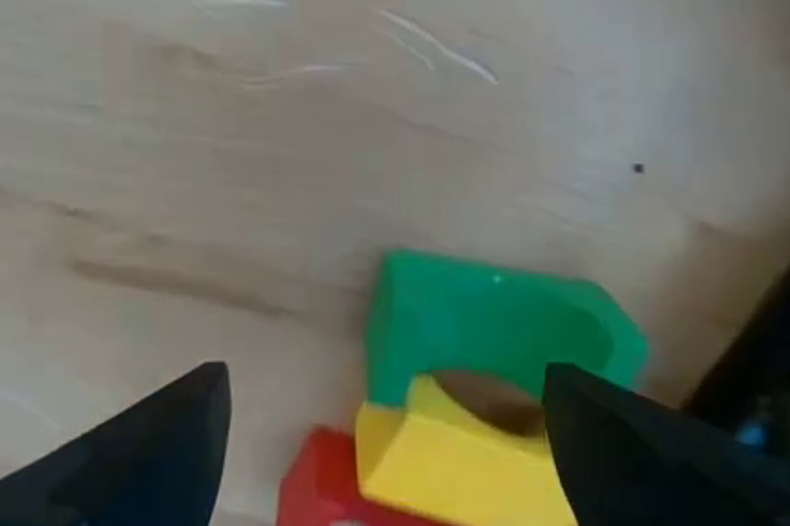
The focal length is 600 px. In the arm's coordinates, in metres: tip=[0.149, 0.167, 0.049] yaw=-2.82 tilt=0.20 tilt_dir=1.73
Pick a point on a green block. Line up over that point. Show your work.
Green block: at (468, 315)
Going straight down, the gripper lands at: (387, 286)
Error right in the picture ~ 0.019 m
Error up in the picture ~ -0.005 m
Picture right, in the arm's axes = (cos(yaw), sin(yaw)) = (cos(-2.82), sin(-2.82)) = (-0.949, -0.316)
Picture up, in the arm's axes = (-sin(yaw), cos(yaw)) = (0.316, -0.949)
Move = error right * picture right + error up * picture up = 0.019 * (-0.949, -0.316) + (-0.005) * (0.316, -0.949) = (-0.020, -0.001) m
Target = tip + move = (0.149, 0.167) + (-0.020, -0.001) = (0.129, 0.166) m
Distance to move = sqrt((-0.020)**2 + (-0.001)**2) = 0.02002 m
Lined up before moving (within 0.02 m)? 0.02002 >= 0.02, so no
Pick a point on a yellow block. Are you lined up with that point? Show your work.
Yellow block: at (463, 473)
Going straight down, the gripper lands at: (387, 286)
Error right in the picture ~ 0.020 m
Error up in the picture ~ -0.045 m
Picture right, in the arm's axes = (cos(yaw), sin(yaw)) = (cos(-2.82), sin(-2.82)) = (-0.949, -0.316)
Picture up, in the arm's axes = (-sin(yaw), cos(yaw)) = (0.316, -0.949)
Move = error right * picture right + error up * picture up = 0.020 * (-0.949, -0.316) + (-0.045) * (0.316, -0.949) = (-0.033, 0.036) m
Target = tip + move = (0.149, 0.167) + (-0.033, 0.036) = (0.116, 0.203) m
Distance to move = sqrt((-0.033)**2 + 0.036**2) = 0.049 m
Lined up (within 0.02 m)? 0.049 >= 0.02, so no
